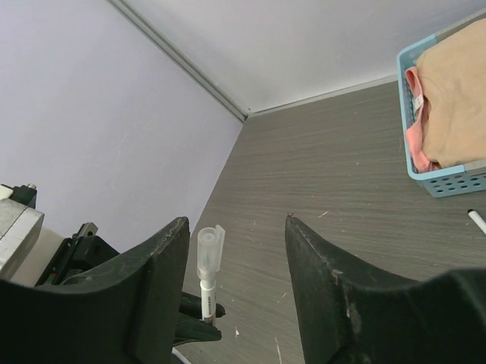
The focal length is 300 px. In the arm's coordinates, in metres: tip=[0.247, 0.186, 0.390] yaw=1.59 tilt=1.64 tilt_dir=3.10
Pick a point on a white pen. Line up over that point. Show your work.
White pen: at (476, 218)
Spot straight below the gripper: below the image
Error right in the image ≈ 0.114 m
Error up in the image ≈ 0.161 m
Image right, in the arm's axes = (cos(yaw), sin(yaw)) = (cos(1.59), sin(1.59)) = (-0.019, 1.000)
Image up, in the arm's axes = (-sin(yaw), cos(yaw)) = (-1.000, -0.019)
Move = error right × image right + error up × image up = 0.114 × (-0.019, 1.000) + 0.161 × (-1.000, -0.019) = (-0.163, 0.111) m
Goal = tip + move = (0.247, 0.186) + (-0.163, 0.111) = (0.084, 0.297) m
Length of the move = √((-0.163)² + 0.111²) = 0.197 m
Already lined up (within 0.02 m)? 0.197 ≥ 0.02, so no
